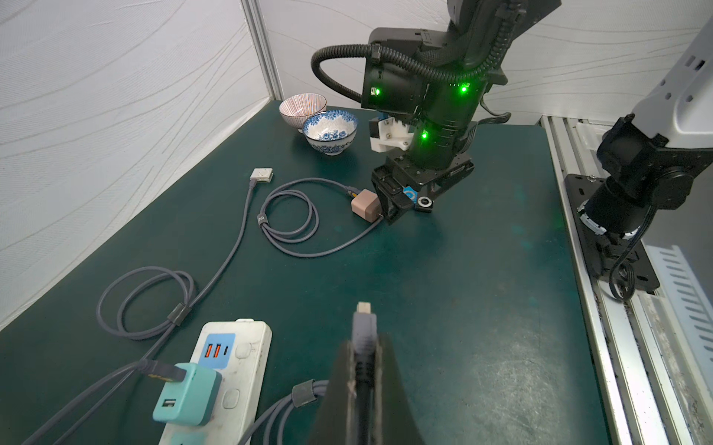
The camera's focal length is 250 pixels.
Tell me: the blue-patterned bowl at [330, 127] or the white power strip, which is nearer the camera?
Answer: The white power strip
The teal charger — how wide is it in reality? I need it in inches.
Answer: 1.9 inches
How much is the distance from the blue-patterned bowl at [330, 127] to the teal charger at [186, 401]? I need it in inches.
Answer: 19.7 inches
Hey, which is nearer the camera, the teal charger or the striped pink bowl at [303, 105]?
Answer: The teal charger
